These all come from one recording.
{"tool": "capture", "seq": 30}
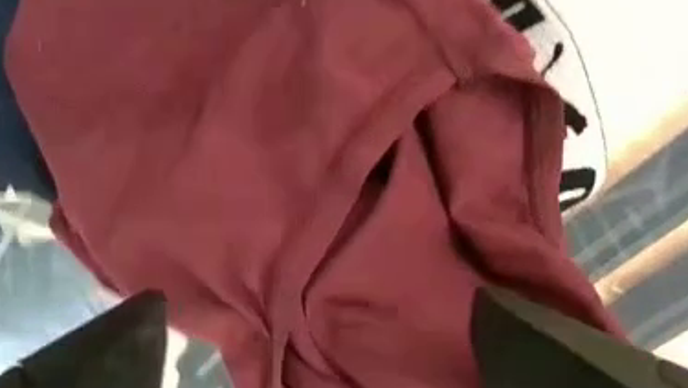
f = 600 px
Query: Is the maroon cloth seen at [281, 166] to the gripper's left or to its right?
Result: Left
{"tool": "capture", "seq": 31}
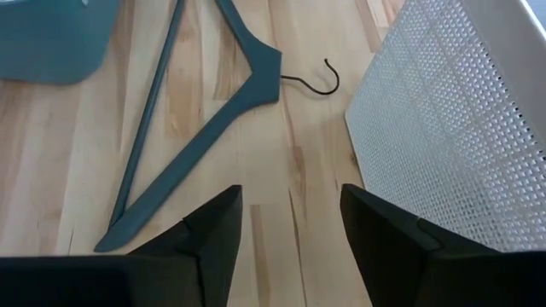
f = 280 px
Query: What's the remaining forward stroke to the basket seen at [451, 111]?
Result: About 8.6 cm
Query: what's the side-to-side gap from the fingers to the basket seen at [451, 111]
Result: Right 10.9 cm
